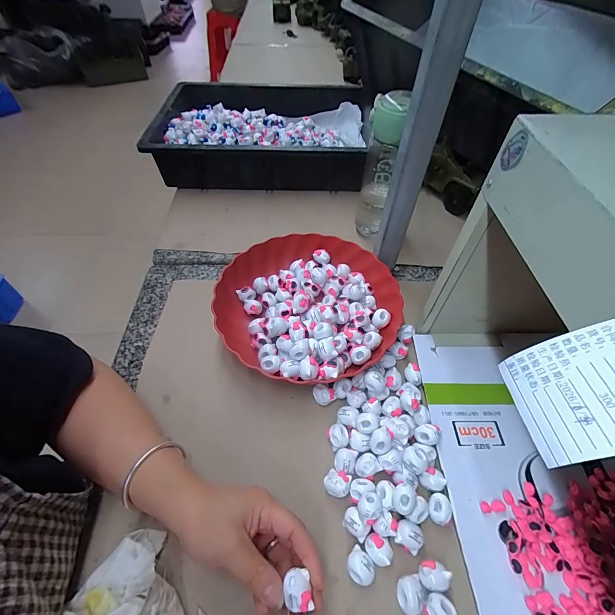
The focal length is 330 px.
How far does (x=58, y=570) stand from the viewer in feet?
0.84

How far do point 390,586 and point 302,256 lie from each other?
16.04 inches

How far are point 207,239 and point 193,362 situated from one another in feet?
0.82

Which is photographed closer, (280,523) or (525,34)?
(280,523)

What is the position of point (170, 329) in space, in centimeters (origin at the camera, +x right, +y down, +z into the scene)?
(-19.2, 3.1, 45.6)

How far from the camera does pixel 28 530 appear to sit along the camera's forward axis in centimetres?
23.5

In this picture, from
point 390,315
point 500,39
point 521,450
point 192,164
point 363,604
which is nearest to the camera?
point 363,604

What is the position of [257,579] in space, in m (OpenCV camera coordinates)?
(-0.038, 0.207, 0.250)

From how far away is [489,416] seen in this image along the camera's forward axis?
37.4 centimetres

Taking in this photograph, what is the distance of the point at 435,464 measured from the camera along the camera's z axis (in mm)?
346

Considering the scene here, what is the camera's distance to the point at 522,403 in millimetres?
155

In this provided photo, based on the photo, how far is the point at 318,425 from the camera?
0.39m

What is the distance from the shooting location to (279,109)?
2.735ft

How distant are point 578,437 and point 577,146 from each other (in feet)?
0.62

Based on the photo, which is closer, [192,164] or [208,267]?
[208,267]

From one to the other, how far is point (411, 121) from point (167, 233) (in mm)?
419

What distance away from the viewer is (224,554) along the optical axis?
24.9 cm

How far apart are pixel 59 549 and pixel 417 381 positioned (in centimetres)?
37.3

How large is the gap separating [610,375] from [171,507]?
1.000 feet

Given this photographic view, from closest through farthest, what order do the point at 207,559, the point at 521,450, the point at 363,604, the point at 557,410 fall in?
the point at 557,410, the point at 207,559, the point at 363,604, the point at 521,450

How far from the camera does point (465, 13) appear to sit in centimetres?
27.2

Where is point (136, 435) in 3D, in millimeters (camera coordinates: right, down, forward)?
(-166, 124, 318)
